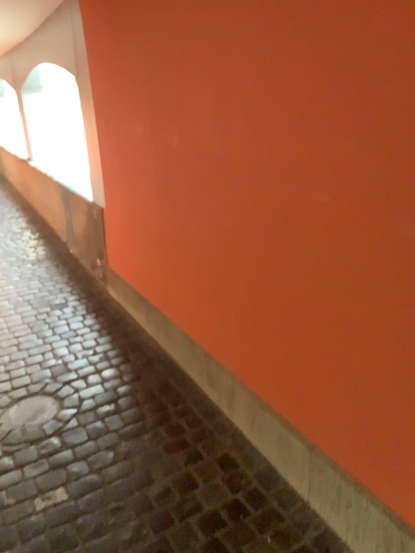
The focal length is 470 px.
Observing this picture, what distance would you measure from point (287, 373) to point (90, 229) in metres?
2.52

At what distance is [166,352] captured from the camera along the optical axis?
262 cm

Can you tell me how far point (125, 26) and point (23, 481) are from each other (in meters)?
2.07

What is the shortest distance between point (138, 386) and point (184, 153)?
1.17 metres

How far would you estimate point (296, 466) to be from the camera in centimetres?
169

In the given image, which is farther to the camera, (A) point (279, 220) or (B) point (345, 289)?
(A) point (279, 220)

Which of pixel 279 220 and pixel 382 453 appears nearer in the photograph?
pixel 382 453

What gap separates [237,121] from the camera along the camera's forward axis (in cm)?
160

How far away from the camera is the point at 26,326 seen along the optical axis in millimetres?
3002

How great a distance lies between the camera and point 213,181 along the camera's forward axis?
183cm

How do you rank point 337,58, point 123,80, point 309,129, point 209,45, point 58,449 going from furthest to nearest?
point 123,80 > point 58,449 > point 209,45 > point 309,129 > point 337,58

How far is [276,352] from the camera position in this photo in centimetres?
168

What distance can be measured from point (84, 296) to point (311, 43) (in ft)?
8.55

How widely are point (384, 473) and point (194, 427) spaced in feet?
3.10

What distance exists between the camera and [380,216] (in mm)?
1146

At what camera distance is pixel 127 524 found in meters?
1.61

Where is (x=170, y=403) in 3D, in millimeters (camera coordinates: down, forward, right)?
(616, 2219, -179)

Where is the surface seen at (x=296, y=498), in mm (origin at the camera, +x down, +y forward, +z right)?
(811, 1683, 318)

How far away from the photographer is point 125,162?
8.78ft

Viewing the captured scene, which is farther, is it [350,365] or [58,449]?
[58,449]

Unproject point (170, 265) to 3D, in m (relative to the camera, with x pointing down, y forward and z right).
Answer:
(-0.05, 2.38, -0.19)

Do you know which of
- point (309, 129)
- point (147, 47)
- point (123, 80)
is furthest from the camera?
point (123, 80)

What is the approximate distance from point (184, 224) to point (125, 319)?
1.12 metres
